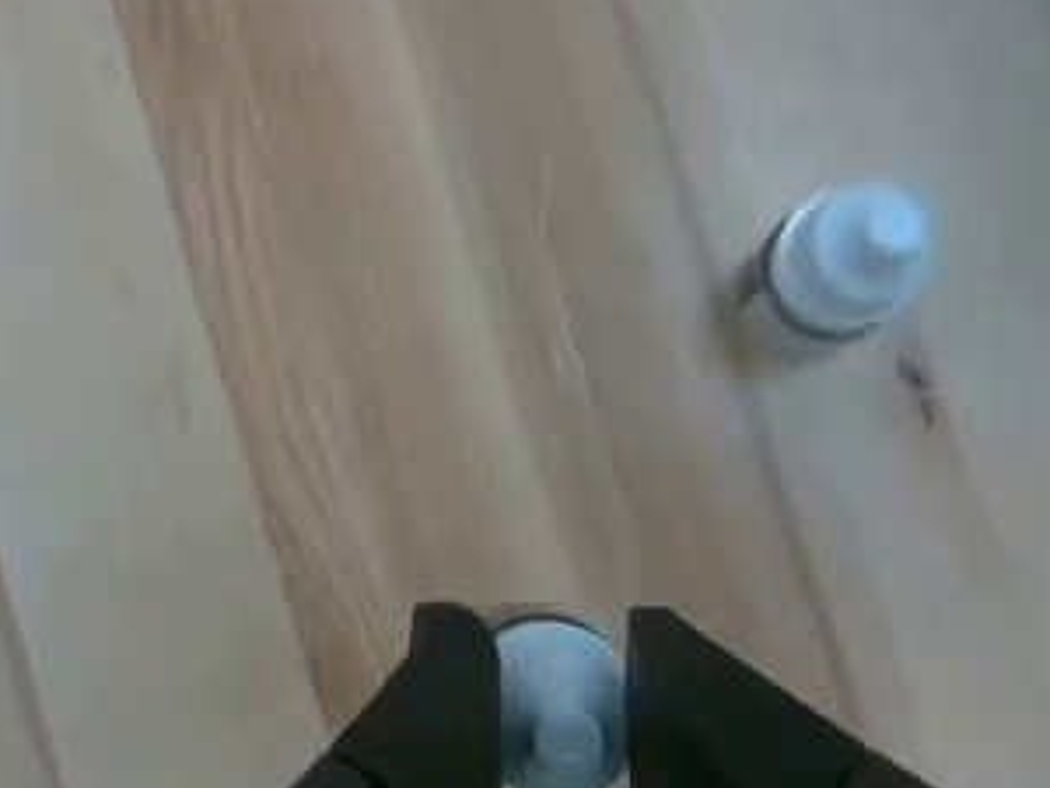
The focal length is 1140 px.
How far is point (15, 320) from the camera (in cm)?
18.3
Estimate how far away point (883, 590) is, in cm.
17.0
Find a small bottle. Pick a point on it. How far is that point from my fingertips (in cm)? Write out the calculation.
Where the fingertips would meet: at (559, 651), depth ≈ 10.9 cm
Small bottle: at (838, 271), depth ≈ 13.2 cm
Forward = object depth − fingertip depth = 13.2 − 10.9 = 2.3 cm
Right of the fingertips ≈ 3.5 cm
Down from the fingertips ≈ -4.0 cm
Distance = √(forward² + right² + down²) = √(2.3² + 3.5² + (-4.0)²) = 5.8 cm
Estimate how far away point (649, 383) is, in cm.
17.4
